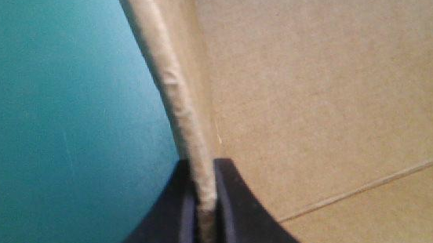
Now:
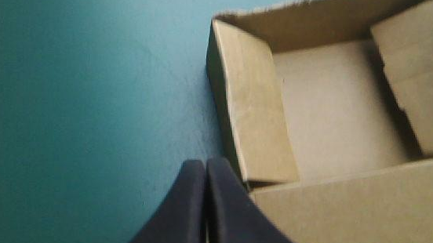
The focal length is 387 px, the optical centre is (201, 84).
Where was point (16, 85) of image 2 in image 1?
out of view
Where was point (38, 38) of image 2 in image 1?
out of view
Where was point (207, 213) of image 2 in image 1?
on the gripper
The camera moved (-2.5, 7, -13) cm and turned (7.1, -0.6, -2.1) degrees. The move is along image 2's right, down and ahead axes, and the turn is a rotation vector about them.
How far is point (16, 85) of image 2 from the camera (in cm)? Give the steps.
Match in image 1: out of view, so can't triangulate
Estimated depth ≈ 49.1 cm
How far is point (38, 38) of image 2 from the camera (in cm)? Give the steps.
Match in image 1: out of view, so can't triangulate
Estimated depth ≈ 52.0 cm
